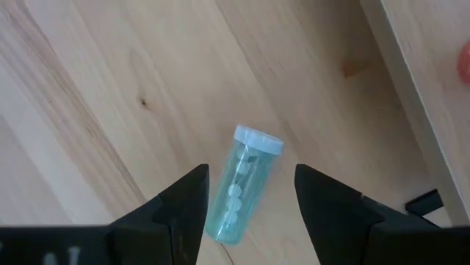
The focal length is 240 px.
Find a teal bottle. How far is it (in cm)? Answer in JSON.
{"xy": [241, 186], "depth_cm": 13.4}
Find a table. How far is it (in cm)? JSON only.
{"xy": [96, 110], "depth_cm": 14.0}
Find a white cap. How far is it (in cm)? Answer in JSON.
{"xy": [258, 140], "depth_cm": 12.6}
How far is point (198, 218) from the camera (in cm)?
8.2
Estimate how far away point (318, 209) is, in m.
0.09
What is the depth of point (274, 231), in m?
0.15
